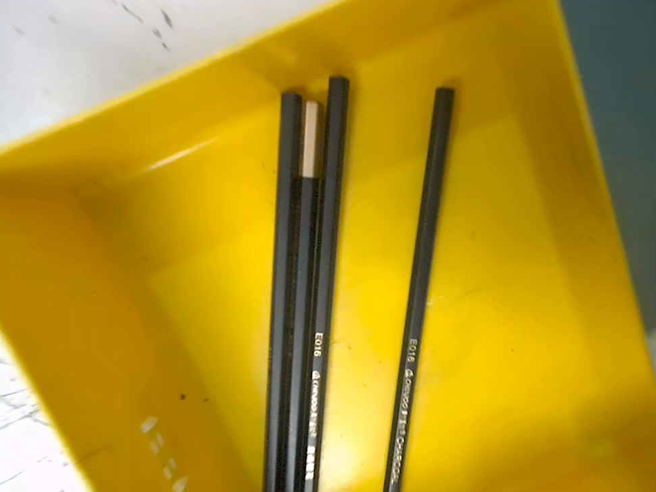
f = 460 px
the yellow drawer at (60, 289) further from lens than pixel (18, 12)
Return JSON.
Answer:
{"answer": false}
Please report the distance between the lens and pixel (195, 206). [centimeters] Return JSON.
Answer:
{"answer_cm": 18.0}
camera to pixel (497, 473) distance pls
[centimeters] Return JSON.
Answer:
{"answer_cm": 18.6}
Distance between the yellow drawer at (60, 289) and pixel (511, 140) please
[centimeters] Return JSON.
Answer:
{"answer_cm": 16.2}
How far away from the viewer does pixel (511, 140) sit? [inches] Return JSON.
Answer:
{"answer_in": 6.9}
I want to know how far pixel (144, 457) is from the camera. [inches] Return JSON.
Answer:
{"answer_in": 5.6}
